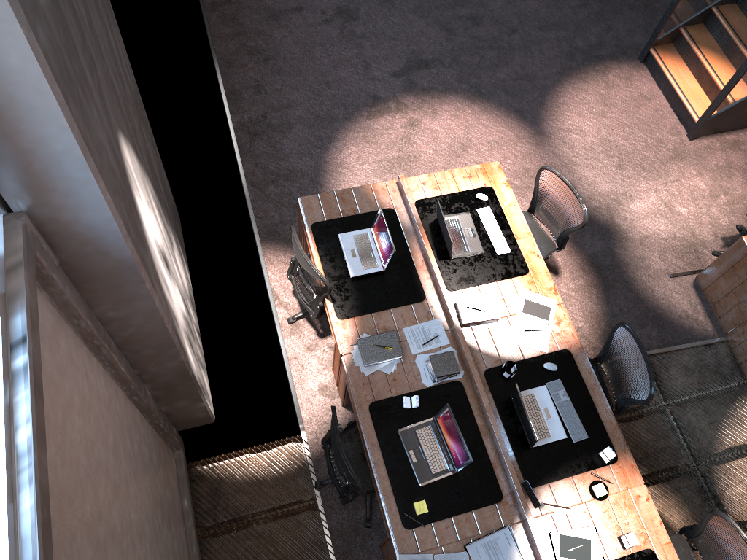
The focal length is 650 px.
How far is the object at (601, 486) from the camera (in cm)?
426.1
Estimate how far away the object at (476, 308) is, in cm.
478.0
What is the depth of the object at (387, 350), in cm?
454.4
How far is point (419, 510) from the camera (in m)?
4.081
